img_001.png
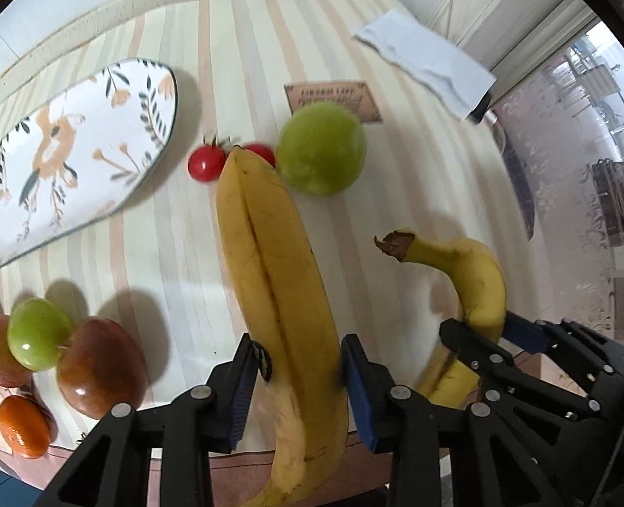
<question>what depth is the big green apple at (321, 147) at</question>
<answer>6 inches.</answer>
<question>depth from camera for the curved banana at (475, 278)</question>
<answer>5 inches.</answer>
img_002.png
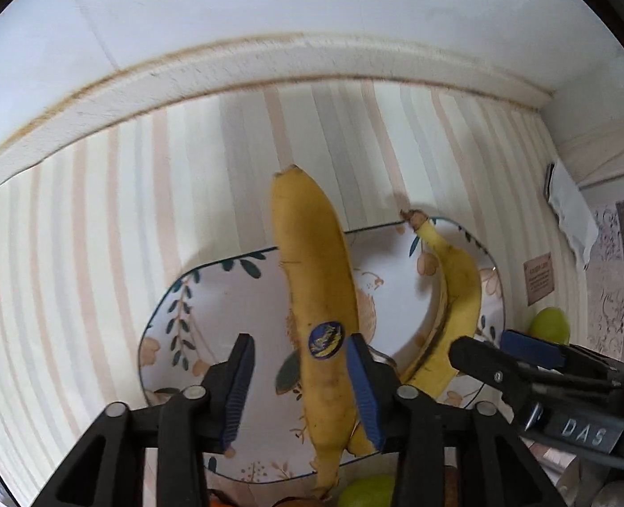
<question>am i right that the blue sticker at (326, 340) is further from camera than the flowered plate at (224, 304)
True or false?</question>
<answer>False.</answer>
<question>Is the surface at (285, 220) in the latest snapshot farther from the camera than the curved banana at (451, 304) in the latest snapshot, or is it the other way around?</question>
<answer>The curved banana at (451, 304) in the latest snapshot.</answer>
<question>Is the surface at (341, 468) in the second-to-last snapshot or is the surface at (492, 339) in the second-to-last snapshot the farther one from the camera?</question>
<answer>The surface at (341, 468) in the second-to-last snapshot.</answer>
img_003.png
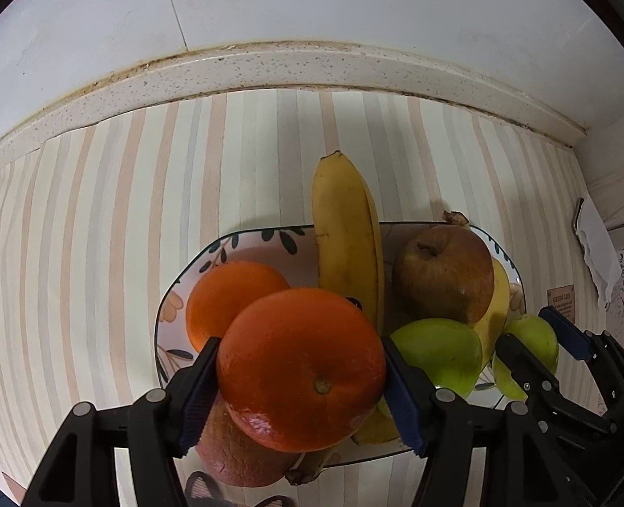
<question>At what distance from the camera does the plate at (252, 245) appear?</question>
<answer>6 inches.</answer>
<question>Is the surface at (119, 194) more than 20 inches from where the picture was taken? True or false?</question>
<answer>False.</answer>
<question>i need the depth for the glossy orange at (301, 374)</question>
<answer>3 inches.</answer>
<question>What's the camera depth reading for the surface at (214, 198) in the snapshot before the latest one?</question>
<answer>7 inches.</answer>
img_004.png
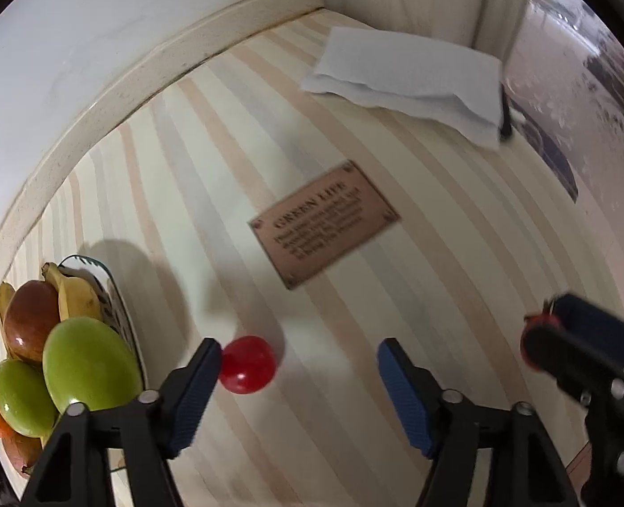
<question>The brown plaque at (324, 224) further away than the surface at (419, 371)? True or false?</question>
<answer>True.</answer>
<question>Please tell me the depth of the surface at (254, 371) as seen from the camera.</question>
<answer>5 inches.</answer>
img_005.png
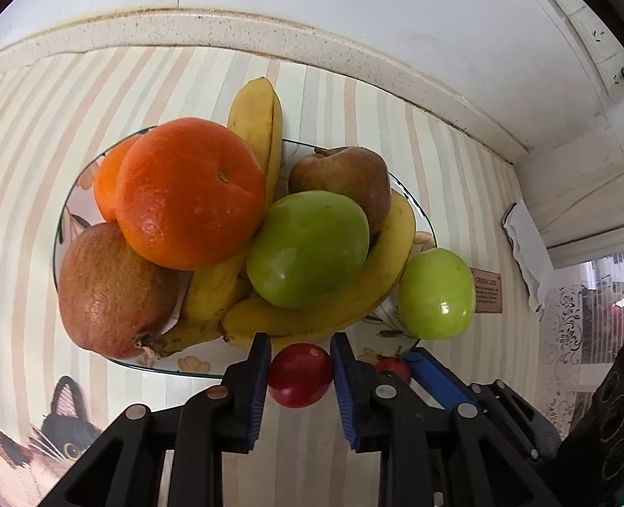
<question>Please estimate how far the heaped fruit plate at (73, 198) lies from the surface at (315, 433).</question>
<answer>9 inches.</answer>
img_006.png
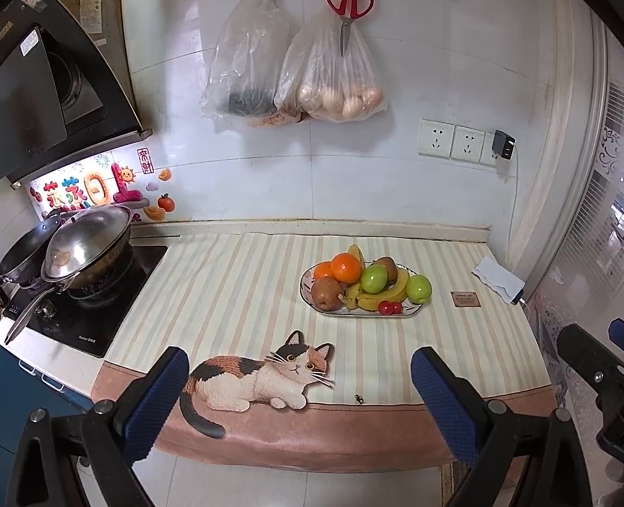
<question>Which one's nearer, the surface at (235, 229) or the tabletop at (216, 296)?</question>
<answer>The tabletop at (216, 296).</answer>
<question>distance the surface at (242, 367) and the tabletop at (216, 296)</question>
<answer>8 inches.</answer>
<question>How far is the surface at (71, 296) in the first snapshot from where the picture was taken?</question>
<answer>6 inches.</answer>
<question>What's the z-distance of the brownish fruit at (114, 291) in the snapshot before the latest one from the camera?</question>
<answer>4 inches.</answer>
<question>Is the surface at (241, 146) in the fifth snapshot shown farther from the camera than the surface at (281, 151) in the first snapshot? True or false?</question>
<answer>False.</answer>
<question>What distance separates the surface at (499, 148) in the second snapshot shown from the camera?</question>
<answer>10 inches.</answer>
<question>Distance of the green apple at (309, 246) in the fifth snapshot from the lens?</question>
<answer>4 inches.</answer>
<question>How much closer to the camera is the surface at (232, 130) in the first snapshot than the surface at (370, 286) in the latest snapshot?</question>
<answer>14 inches.</answer>
